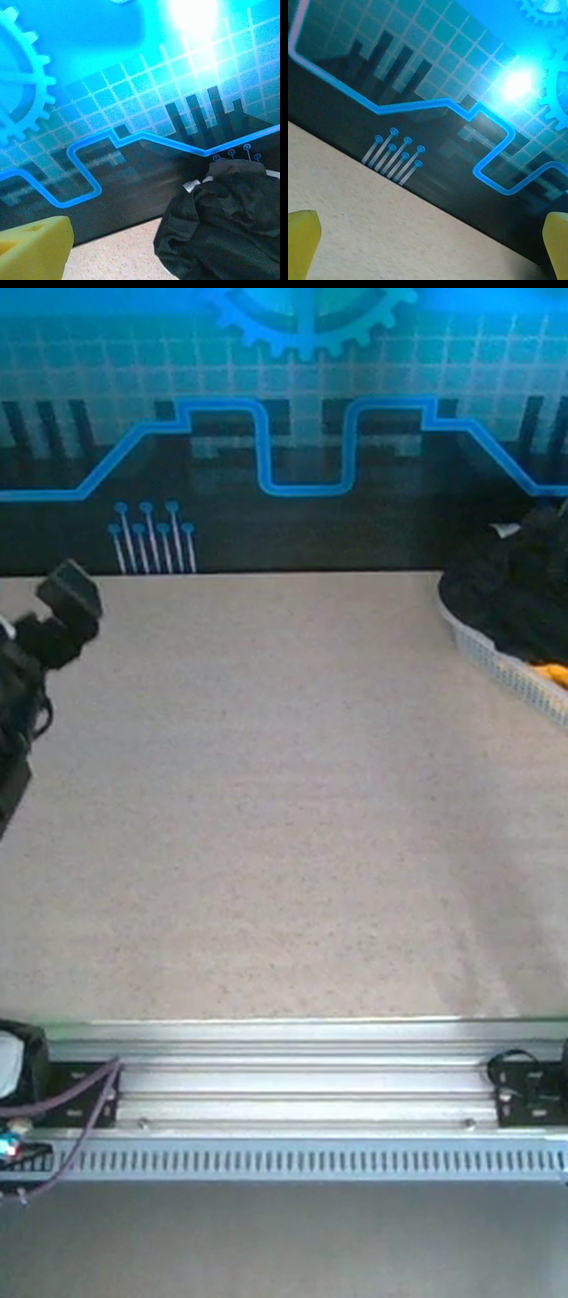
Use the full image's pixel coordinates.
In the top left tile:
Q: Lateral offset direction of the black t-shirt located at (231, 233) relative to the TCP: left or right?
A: For the black t-shirt located at (231, 233), it's right.
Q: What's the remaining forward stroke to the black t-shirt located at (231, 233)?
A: The black t-shirt located at (231, 233) is 0.199 metres ahead.
